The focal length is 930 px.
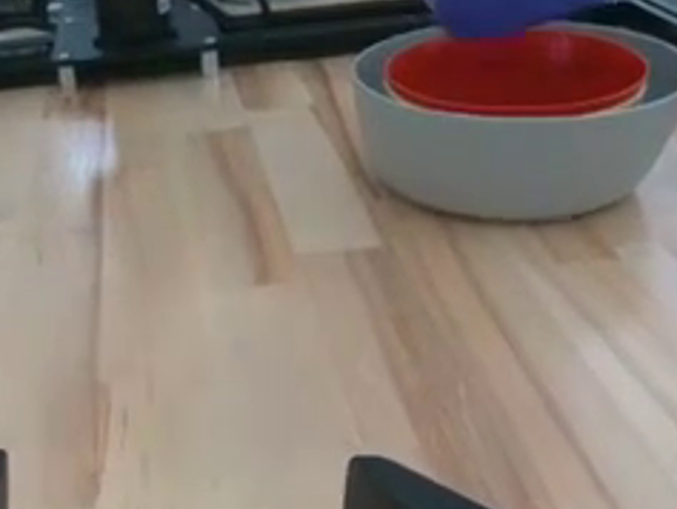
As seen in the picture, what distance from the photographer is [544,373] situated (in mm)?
376

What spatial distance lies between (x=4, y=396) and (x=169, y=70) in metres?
0.399

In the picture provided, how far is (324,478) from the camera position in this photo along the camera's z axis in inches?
12.43

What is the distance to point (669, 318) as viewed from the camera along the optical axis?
0.411 meters

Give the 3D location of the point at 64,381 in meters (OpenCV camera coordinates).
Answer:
(-0.108, 0.050, 0.355)

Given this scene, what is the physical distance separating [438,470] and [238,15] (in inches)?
19.84

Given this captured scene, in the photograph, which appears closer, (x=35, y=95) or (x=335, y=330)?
(x=335, y=330)

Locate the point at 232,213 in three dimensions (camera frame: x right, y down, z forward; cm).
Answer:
(-5.7, -2.2, 49.1)

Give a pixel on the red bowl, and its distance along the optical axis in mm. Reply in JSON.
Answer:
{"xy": [515, 72], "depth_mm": 547}

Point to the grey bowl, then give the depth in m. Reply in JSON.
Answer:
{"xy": [529, 130], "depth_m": 0.451}

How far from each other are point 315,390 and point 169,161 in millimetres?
240

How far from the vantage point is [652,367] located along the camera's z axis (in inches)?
15.06

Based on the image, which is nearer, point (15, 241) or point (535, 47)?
point (15, 241)

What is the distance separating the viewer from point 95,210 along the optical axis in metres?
0.494

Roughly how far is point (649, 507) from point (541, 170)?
0.189 metres

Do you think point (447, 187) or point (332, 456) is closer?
point (332, 456)

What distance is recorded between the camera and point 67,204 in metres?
0.501

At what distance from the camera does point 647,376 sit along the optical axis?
37.7 cm

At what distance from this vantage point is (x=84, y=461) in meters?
0.314
